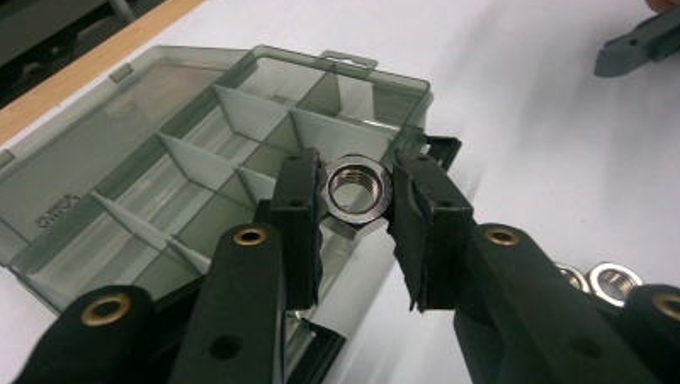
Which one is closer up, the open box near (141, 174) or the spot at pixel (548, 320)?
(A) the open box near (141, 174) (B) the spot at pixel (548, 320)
B
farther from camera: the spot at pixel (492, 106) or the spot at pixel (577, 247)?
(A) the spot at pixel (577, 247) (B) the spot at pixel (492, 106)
B
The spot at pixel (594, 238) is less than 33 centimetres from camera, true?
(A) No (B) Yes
B
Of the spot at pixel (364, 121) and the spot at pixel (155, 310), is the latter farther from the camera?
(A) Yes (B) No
B
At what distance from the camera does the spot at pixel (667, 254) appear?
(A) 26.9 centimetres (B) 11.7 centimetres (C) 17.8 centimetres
C
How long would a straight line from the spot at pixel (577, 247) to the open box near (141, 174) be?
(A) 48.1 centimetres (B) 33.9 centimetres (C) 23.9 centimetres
C
